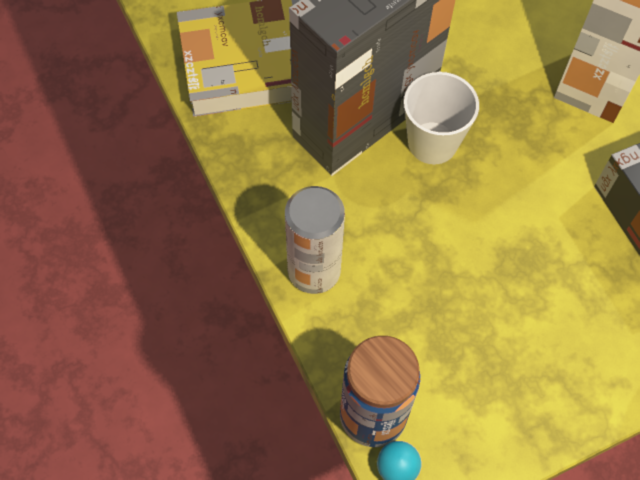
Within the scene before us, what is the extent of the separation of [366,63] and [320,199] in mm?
134

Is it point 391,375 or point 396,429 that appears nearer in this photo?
point 391,375

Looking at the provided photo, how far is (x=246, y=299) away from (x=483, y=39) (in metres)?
0.797

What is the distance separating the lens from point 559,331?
37.13 inches

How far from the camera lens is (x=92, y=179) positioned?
6.058 ft

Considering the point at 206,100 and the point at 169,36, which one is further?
the point at 169,36

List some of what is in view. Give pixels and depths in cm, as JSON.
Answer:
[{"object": "box", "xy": [359, 69], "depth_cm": 87.5}, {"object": "book", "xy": [237, 55], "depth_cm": 104.4}]

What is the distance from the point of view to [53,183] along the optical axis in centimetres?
184.2

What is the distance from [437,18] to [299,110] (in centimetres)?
16.5

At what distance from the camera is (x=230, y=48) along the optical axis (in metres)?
1.048

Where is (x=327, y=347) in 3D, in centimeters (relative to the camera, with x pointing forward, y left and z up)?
(93.4, -0.7, -10.4)

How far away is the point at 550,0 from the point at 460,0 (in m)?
0.105

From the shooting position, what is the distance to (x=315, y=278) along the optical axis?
3.012 ft

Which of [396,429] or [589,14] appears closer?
[396,429]

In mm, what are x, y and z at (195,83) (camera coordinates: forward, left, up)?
(1028, 133, 167)

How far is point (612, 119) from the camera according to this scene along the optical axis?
3.418ft

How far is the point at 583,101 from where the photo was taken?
1041 millimetres

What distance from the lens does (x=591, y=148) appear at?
3.390 ft
